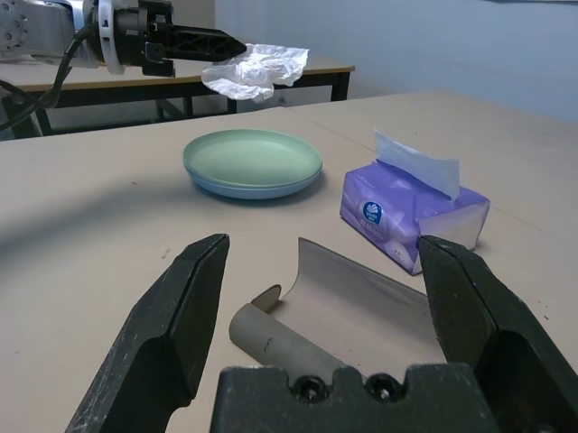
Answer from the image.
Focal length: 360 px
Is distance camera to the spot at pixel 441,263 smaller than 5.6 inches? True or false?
true
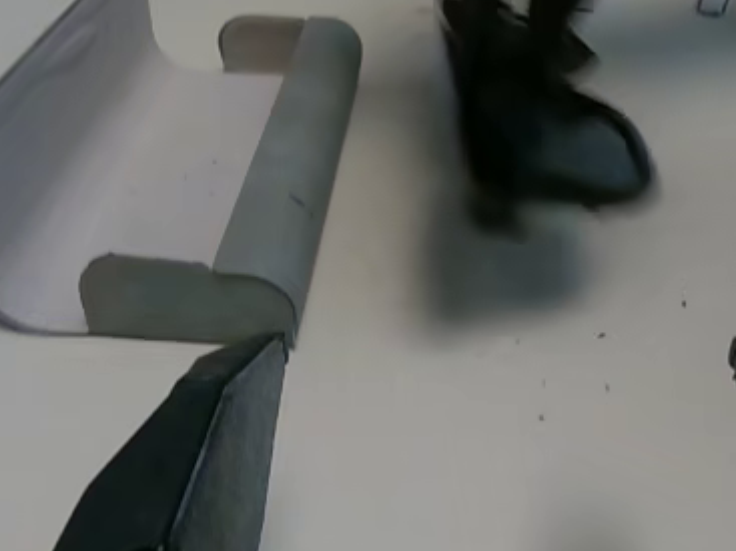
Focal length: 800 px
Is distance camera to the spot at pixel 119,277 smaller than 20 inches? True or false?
true
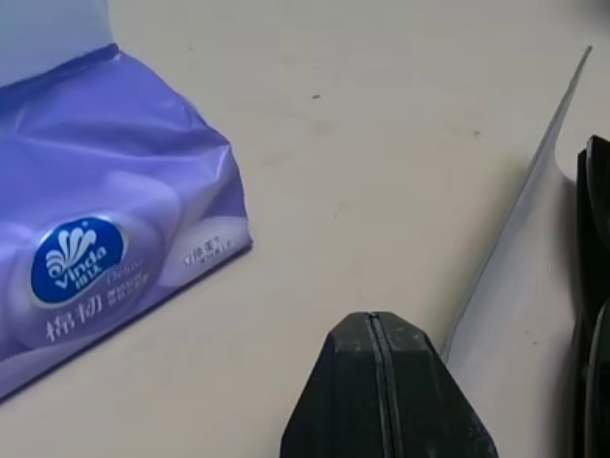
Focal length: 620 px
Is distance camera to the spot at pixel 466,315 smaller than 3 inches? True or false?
false
